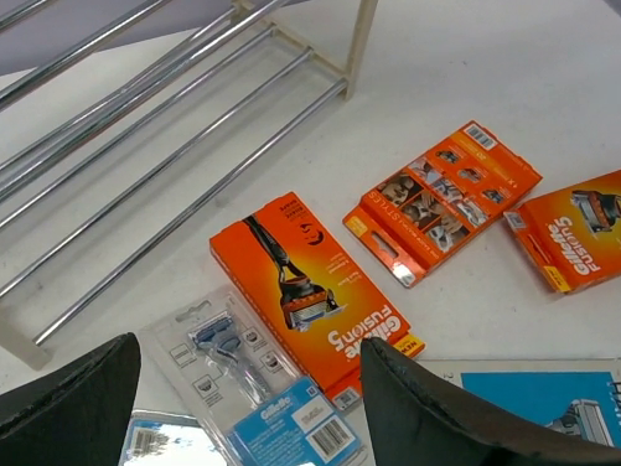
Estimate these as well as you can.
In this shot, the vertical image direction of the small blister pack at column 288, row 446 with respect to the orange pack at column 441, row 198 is down.
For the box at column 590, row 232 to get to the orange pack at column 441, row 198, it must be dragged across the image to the left.
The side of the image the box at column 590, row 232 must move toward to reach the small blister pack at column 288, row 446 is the left.
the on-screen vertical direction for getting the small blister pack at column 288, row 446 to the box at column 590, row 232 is up
